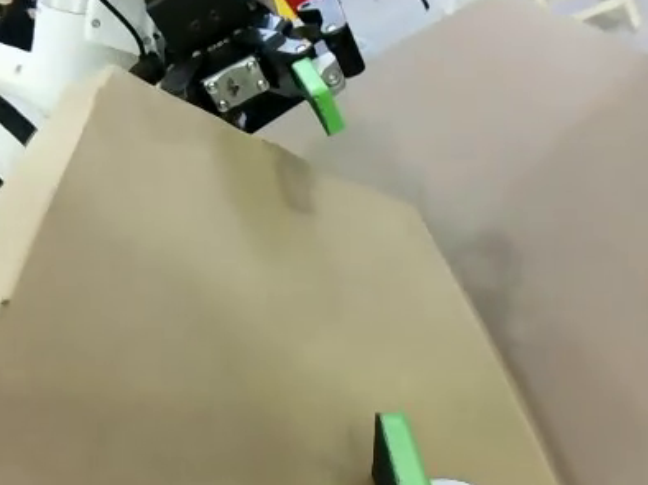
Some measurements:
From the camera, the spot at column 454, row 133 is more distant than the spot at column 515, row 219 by 11.9cm.
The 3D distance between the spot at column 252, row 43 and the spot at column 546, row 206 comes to 23.4cm.
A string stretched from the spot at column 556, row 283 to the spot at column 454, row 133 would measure 21.8cm.
